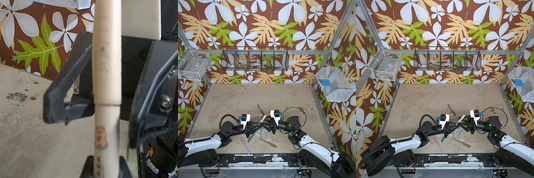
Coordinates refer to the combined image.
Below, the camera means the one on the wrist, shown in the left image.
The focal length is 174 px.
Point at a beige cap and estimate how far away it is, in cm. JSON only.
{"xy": [106, 44], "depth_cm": 8.0}
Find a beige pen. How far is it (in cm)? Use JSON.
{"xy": [106, 157], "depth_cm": 7.3}
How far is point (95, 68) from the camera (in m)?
0.080
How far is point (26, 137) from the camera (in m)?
0.395
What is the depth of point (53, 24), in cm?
67.6
